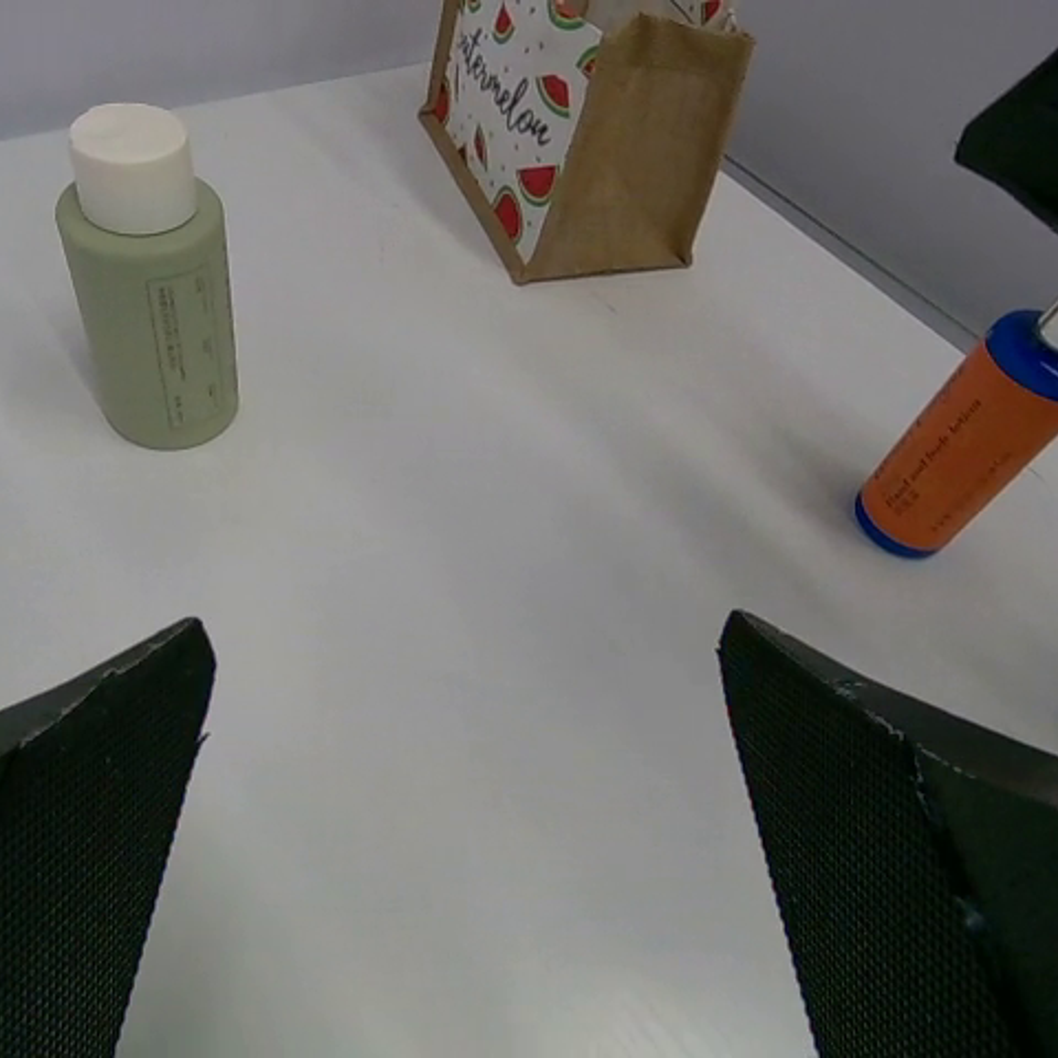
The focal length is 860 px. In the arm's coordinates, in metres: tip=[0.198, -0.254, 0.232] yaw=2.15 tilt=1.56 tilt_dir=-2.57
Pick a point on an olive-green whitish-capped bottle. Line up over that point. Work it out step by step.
Olive-green whitish-capped bottle: pixel (142, 225)
Where the gripper would land: (378, 944)
Gap right in the image: about -0.117 m
Gap up in the image: about 0.226 m
Image right, in the arm's axes = (cos(yaw), sin(yaw)) = (cos(2.15), sin(2.15)) = (-0.547, 0.837)
Image up, in the arm's axes = (-sin(yaw), cos(yaw)) = (-0.837, -0.547)
Move = gap right * image right + gap up * image up = -0.117 * (-0.547, 0.837) + 0.226 * (-0.837, -0.547) = (-0.125, -0.222) m
New position = tip + move = (0.198, -0.254) + (-0.125, -0.222) = (0.073, -0.476) m
Distance to move = sqrt((-0.125)^2 + (-0.222)^2) = 0.255 m
Lined up already (within 0.02 m)? 0.255 >= 0.02, so no
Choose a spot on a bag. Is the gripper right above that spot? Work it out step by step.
Bag: pixel (578, 122)
Where the gripper would land: (378, 944)
Gap right in the image: about 0.078 m
Gap up in the image: about 0.406 m
Image right, in the arm's axes = (cos(yaw), sin(yaw)) = (cos(2.15), sin(2.15)) = (-0.547, 0.837)
Image up, in the arm's axes = (-sin(yaw), cos(yaw)) = (-0.837, -0.547)
Move = gap right * image right + gap up * image up = 0.078 * (-0.547, 0.837) + 0.406 * (-0.837, -0.547) = (-0.382, -0.157) m
New position = tip + move = (0.198, -0.254) + (-0.382, -0.157) = (-0.184, -0.411) m
Distance to move = sqrt((-0.382)^2 + (-0.157)^2) = 0.413 m
Lined up (within 0.02 m)? 0.413 >= 0.02, so no
